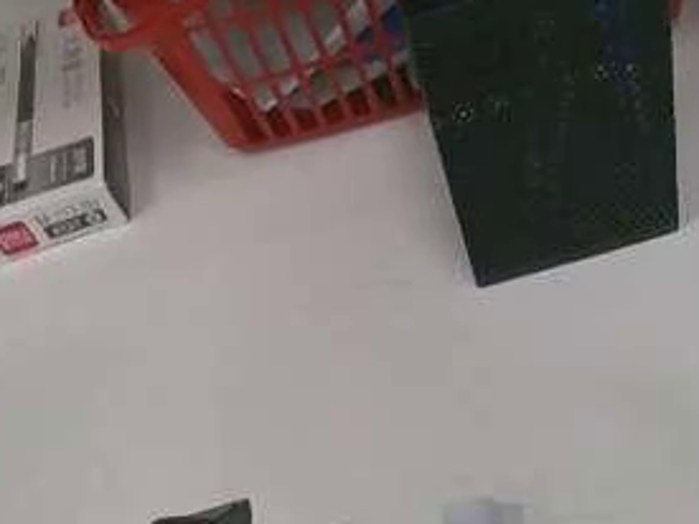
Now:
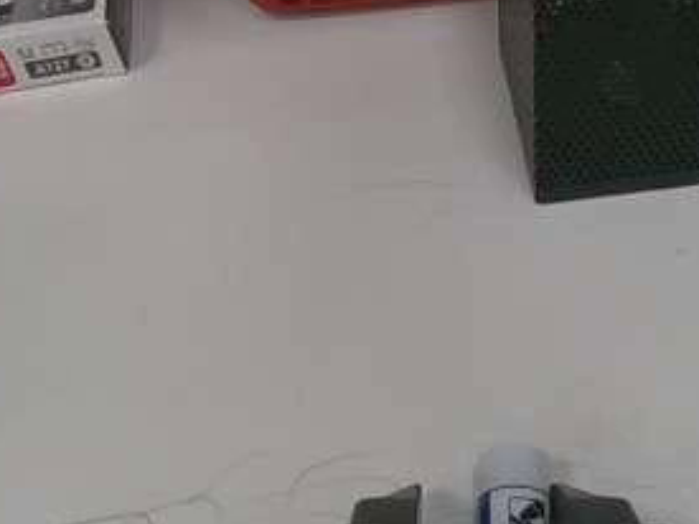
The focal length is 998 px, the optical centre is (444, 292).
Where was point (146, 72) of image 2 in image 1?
[145, 219]
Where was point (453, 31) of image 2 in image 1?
[396, 142]
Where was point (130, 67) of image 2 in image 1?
[131, 216]
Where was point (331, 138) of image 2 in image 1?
[304, 254]
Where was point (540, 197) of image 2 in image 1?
[480, 281]
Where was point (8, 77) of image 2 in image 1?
[32, 241]
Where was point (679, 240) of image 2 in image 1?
[601, 301]
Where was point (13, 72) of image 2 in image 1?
[35, 236]
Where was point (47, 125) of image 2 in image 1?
[68, 277]
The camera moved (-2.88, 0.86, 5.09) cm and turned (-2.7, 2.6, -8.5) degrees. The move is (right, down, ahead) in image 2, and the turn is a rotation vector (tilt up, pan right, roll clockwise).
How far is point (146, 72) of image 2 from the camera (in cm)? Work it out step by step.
In image 1: (145, 219)
Lens distortion: small
With the camera's turn undone = (145, 219) rotated by (2.7, -2.6, 8.5) degrees = (111, 122)
Parallax in y = 122 - 72 = 50 px
Pixels from centre = 122 - 292 = -170 px
Depth = (focal length × move down - pixels from centre × move ahead) / parallax = (998 × 0.86 - (-170) × 5.09) / 50 = (858.28 - (-865.3)) / 50 = 1723.58 / 50 = 34.5 cm
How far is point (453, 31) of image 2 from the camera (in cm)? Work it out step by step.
In image 1: (396, 142)
Lens distortion: small
With the camera's turn undone = (396, 142) rotated by (2.7, -2.6, 8.5) degrees = (377, 84)
Parallax in x = 377 - 453 = -76 px
Pixels from centre = 377 - 444 = -67 px
Depth = (focal length × move right - pixels from centre × move ahead) / parallax = (998 × (-2.88) - (-67) × 5.09) / (-76) = (-2874.24 - (-341.03)) / (-76) = -2533.21 / (-76) = 33.3 cm
